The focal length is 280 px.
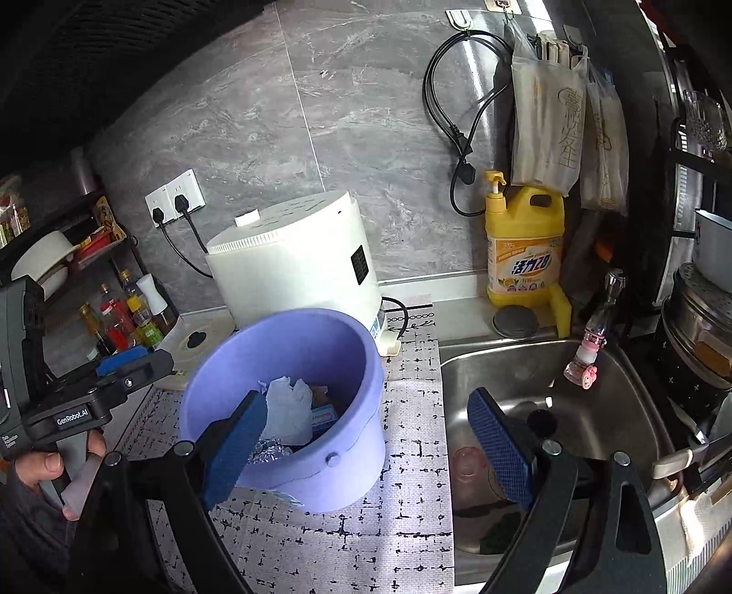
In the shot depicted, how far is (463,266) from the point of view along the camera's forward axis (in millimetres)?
514

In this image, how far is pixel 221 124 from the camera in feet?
1.274

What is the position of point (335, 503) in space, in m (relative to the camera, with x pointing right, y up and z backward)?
(-0.031, -0.193, -0.236)

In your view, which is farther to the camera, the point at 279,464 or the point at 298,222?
the point at 298,222

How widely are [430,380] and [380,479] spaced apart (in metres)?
0.165

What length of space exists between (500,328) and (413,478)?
0.279 m

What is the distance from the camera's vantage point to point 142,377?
0.132 m

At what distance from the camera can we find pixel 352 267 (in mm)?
345

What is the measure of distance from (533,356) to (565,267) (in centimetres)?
17.8

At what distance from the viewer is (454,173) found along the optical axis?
0.416 meters

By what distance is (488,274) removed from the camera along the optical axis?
46.0cm

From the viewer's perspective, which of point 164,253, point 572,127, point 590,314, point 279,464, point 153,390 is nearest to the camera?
point 279,464

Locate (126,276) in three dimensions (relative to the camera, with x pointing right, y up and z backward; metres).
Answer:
(-0.631, 0.097, -0.534)

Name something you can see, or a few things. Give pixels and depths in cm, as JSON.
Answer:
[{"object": "sink", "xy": [590, 402], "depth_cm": 36.1}]

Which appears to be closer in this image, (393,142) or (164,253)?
(393,142)

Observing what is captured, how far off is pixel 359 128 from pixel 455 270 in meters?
0.317

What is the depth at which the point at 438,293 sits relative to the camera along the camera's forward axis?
540 millimetres

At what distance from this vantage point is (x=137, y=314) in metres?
0.540
